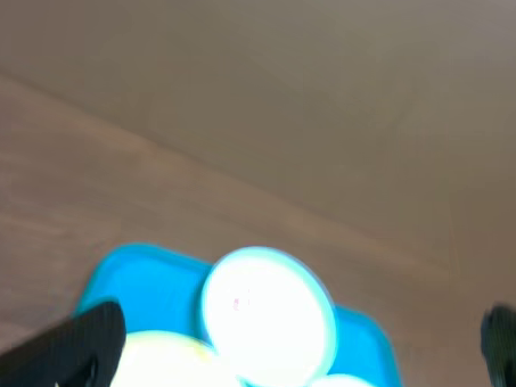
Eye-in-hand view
Starting from the centre of the picture, which direction leads away from the tray at pixel (145, 280), left or right? Answer: Right
If I poke the tray at pixel (145, 280) on its left side, will it slide toward the centre of the photo? Answer: Yes
